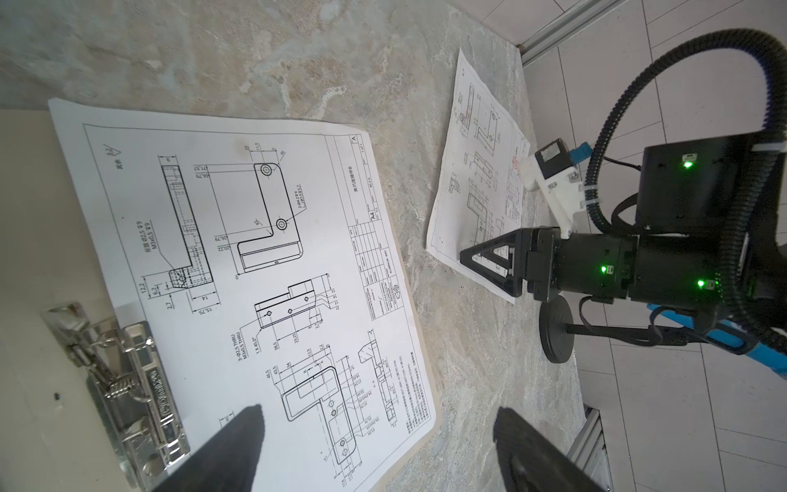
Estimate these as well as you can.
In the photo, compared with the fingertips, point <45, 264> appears higher.
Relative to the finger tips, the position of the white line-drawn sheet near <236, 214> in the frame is higher.
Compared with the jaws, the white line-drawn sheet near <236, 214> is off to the left.
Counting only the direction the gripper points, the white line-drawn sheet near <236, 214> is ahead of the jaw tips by 4.9 inches.
